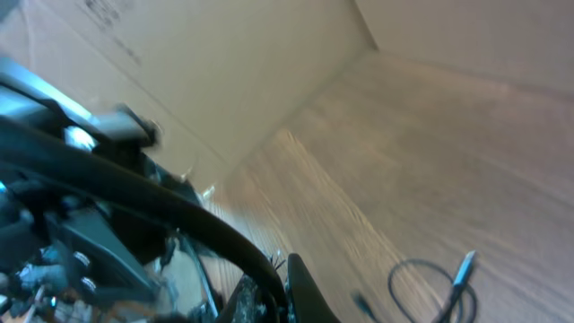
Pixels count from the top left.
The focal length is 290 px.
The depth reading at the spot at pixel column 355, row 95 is 33.1 inches.
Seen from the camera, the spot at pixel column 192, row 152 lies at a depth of 36.4 inches.
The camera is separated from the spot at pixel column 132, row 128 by 8.6 inches.
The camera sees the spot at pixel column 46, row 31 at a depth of 26.3 inches.
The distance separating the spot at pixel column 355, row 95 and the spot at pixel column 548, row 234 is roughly 22.1 inches.
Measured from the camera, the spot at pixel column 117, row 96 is 30.4 inches away.
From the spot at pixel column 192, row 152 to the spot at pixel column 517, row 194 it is 32.0 inches.
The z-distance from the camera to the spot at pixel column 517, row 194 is 16.8 inches.
